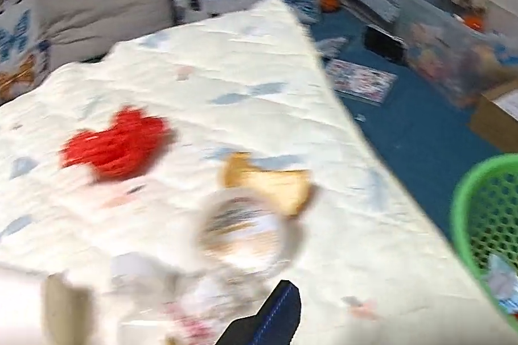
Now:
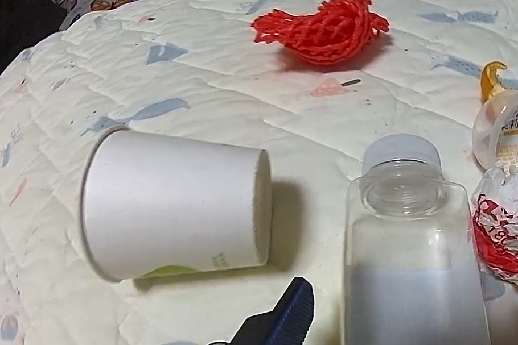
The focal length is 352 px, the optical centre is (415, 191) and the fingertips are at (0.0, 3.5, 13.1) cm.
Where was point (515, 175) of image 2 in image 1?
[203, 281]
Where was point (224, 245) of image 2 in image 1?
[36, 343]
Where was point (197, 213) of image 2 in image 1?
[19, 323]
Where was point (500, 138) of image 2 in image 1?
[217, 238]
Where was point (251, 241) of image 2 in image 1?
[46, 341]
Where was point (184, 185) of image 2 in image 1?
[10, 305]
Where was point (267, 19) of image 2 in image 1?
[74, 141]
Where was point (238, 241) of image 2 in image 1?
[39, 341]
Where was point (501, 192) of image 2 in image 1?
[185, 299]
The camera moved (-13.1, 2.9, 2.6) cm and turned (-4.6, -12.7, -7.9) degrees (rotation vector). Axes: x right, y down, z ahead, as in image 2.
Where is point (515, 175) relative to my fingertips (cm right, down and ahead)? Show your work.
Same point in image 1: (203, 281)
Lens distortion: too large to triangulate
Depth ≈ 15.8 cm
Right of the camera = (x - centre x) · depth / focal length = (515 - 415) · 15.8 / 352 = 4.5 cm
Down from the camera = (y - centre y) · depth / focal length = (175 - 191) · 15.8 / 352 = -0.7 cm
Offset = (right, down, depth) - fingertips = (4.5, -0.7, 15.8) - (0.0, 3.5, 13.1) = (4.5, -4.2, 2.7) cm
Would closing now pinch that exact spot? no
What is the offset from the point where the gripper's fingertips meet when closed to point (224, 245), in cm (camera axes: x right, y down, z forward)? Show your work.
Same point in image 1: (36, 343)
Lens distortion: too large to triangulate
Depth ≈ 12.2 cm
Right of the camera ≈ -7.5 cm
Down from the camera ≈ 2.1 cm
Offset = (right, down, depth) - fingertips = (-7.5, 2.1, 12.2) - (0.0, 3.5, 13.1) = (-7.5, -1.4, -0.9) cm
Would closing now pinch that exact spot? no
